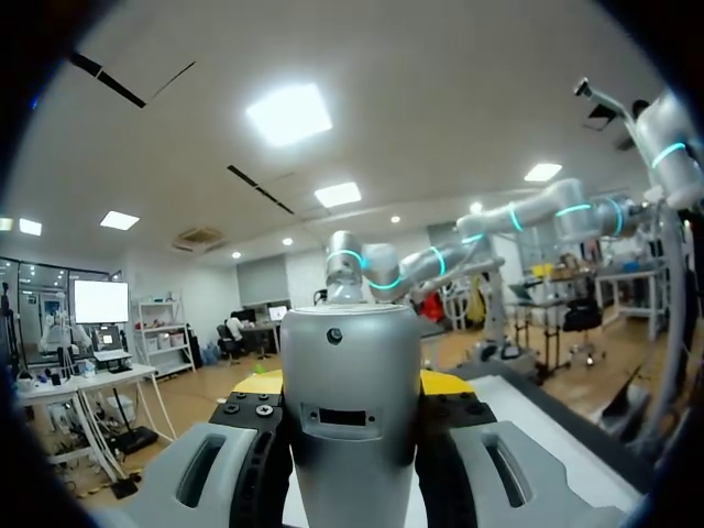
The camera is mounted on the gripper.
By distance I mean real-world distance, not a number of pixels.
I'm wondering how far point (400, 442) is from point (242, 266).
5.90 metres

How much distance separates the camera from point (400, 442)?
0.07 metres

Find the depth of point (340, 184).
3.06 metres

depth of point (322, 245)
5.33 metres

ok so point (242, 266) and point (316, 443), which one is further away from the camera in this shot
Point (242, 266)

I want to know how far point (404, 239) is from the camera.
5.23 metres

Please report the distance between the lens and point (450, 175).
3.14 metres

